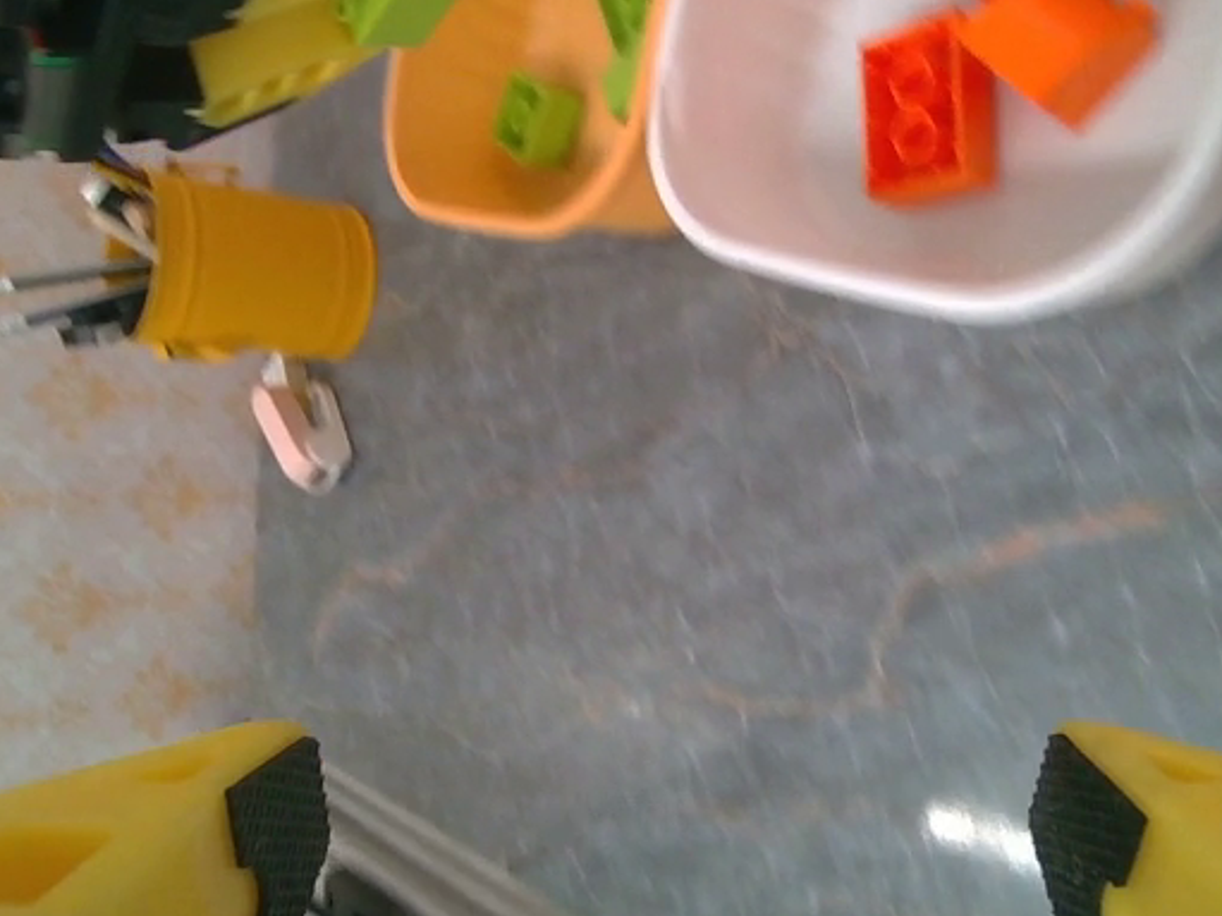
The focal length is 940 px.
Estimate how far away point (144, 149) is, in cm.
64.4
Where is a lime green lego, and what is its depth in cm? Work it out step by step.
Location: (539, 120)
Edges: (526, 165), (552, 85)
Apparent size = √((552 - 526)² + (165 - 85)²) = 84 px
True size ≈ 3.4 cm
Depth = focal length · true size / apparent size = 940 · 3.4 / 84 = 38.0 cm
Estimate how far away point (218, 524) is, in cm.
68.9
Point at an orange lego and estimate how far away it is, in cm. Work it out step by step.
Location: (929, 87)
Edges: (926, 21), (933, 197)
Apparent size = √((933 - 926)² + (197 - 21)²) = 176 px
True size ≈ 5.1 cm
Depth = focal length · true size / apparent size = 940 · 5.1 / 176 = 27.2 cm
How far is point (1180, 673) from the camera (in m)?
0.235
